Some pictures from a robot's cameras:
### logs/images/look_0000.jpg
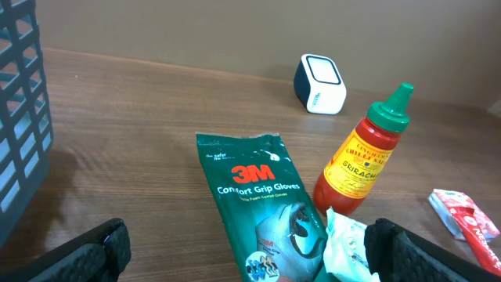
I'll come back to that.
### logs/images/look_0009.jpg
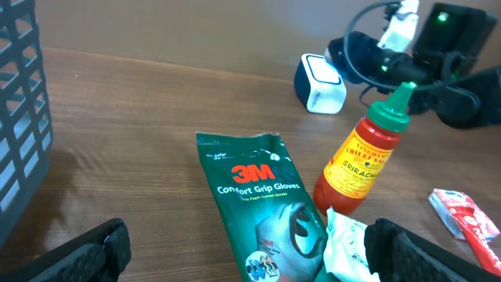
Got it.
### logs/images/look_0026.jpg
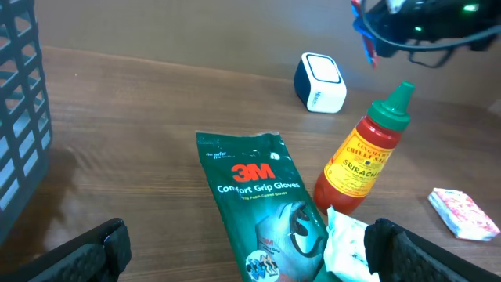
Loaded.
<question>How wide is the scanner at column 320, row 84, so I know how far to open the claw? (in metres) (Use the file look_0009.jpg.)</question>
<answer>Close to 0.11 meters.</answer>
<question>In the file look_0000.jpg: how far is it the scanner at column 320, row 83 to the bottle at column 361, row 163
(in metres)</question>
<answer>approx 0.28 meters</answer>
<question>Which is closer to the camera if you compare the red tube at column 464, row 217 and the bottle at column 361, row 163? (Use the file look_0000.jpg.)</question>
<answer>The bottle.</answer>
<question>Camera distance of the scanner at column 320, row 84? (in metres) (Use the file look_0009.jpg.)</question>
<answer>Close to 0.52 meters.</answer>
